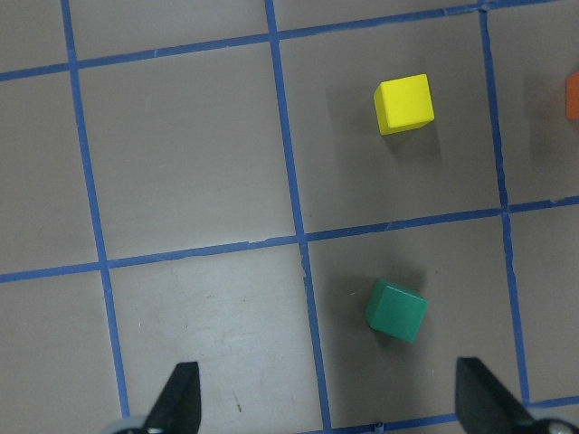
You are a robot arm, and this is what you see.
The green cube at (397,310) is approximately 6.0 cm in width.
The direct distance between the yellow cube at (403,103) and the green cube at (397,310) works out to 21.8 cm.
